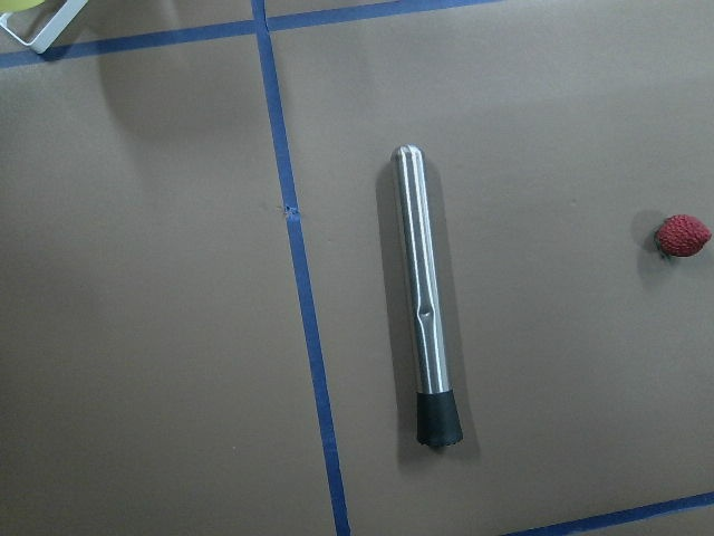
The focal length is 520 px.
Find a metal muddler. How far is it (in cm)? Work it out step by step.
Pixel: (437, 415)
Edges: (414, 147), (440, 446)
Apparent size = sqrt((440 - 414)**2 + (446 - 147)**2) = 300 px
Physical size ~ 20.6 cm
Distance from the camera = focal length * physical size / apparent size = 520 * 20.6 / 300 = 35.7 cm
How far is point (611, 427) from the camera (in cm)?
38.7
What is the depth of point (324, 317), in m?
0.37
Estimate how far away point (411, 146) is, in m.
0.36
